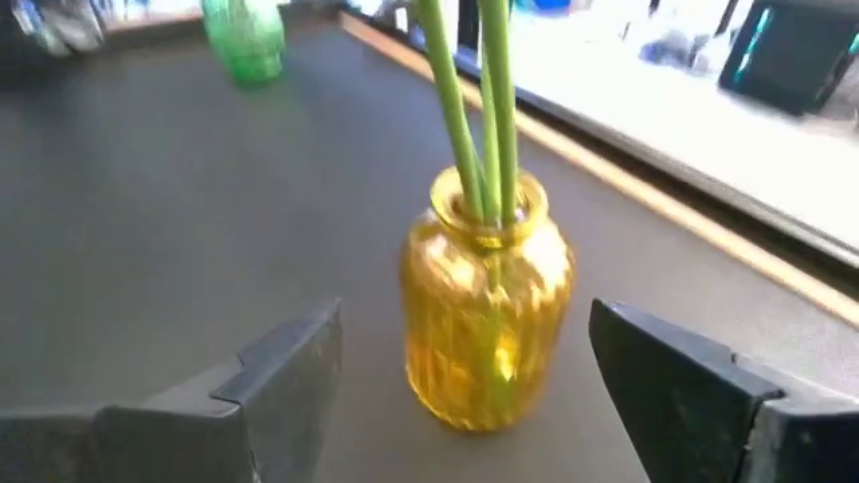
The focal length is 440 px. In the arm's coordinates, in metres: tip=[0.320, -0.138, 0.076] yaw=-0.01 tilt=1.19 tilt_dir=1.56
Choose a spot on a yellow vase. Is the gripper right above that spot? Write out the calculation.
Yellow vase: pixel (487, 277)
Going straight down, the gripper lands at: (464, 457)
Offset right in the picture ≈ 0.004 m
Offset up in the picture ≈ 0.020 m
Picture right, in the arm's axes = (cos(yaw), sin(yaw)) = (cos(-0.01), sin(-0.01)) = (1.000, -0.010)
Picture up, in the arm's axes = (-sin(yaw), cos(yaw)) = (0.010, 1.000)
Move = offset right × picture right + offset up × picture up = 0.004 × (1.000, -0.010) + 0.020 × (0.010, 1.000) = (0.004, 0.020) m
New position = tip + move = (0.320, -0.138) + (0.004, 0.020) = (0.324, -0.118) m
Distance to move = √(0.004² + 0.020²) = 0.02040 m
Lined up (within 0.02 m)? 0.02040 ≥ 0.02, so no
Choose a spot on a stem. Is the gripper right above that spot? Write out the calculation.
Stem: pixel (446, 66)
Going straight down, the gripper lands at: (464, 457)
Offset right in the picture ≈ -0.009 m
Offset up in the picture ≈ 0.033 m
Picture right, in the arm's axes = (cos(yaw), sin(yaw)) = (cos(-0.01), sin(-0.01)) = (1.000, -0.010)
Picture up, in the arm's axes = (-sin(yaw), cos(yaw)) = (0.010, 1.000)
Move = offset right × picture right + offset up × picture up = -0.009 × (1.000, -0.010) + 0.033 × (0.010, 1.000) = (-0.009, 0.033) m
New position = tip + move = (0.320, -0.138) + (-0.009, 0.033) = (0.311, -0.105) m
Distance to move = √((-0.009)² + 0.033²) = 0.034 m
Lined up (within 0.02 m)? 0.034 ≥ 0.02, so no
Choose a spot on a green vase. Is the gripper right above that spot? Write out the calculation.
Green vase: pixel (243, 22)
Going straight down, the gripper lands at: (464, 457)
Offset right in the picture ≈ -0.195 m
Offset up in the picture ≈ 0.370 m
Picture right, in the arm's axes = (cos(yaw), sin(yaw)) = (cos(-0.01), sin(-0.01)) = (1.000, -0.010)
Picture up, in the arm's axes = (-sin(yaw), cos(yaw)) = (0.010, 1.000)
Move = offset right × picture right + offset up × picture up = -0.195 × (1.000, -0.010) + 0.370 × (0.010, 1.000) = (-0.191, 0.372) m
New position = tip + move = (0.320, -0.138) + (-0.191, 0.372) = (0.129, 0.234) m
Distance to move = √((-0.191)² + 0.372²) = 0.418 m
Lined up (within 0.02 m)? 0.418 ≥ 0.02, so no
